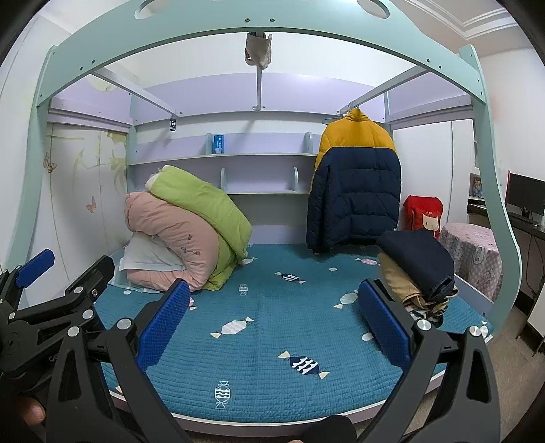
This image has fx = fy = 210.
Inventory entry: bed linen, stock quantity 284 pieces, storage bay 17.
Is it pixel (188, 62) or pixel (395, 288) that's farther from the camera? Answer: pixel (188, 62)
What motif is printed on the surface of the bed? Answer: The bed surface is printed with fish shapes.
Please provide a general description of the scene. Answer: The photo shows a bed area framed by a pale green arch, with lilac panels and shelving at the back. Bedding is piled on the left, while a jacket and folded dark clothing are on the right. A black gripper with blue pads occupies the foreground.
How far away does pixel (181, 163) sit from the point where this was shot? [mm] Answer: 1297mm
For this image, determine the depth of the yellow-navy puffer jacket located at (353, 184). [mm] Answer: 1101mm
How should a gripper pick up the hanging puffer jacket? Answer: Gently, by a thick fold of fabric.
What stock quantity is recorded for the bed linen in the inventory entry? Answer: The recorded stock quantity is 284 pieces.
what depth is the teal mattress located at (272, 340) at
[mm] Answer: 630mm
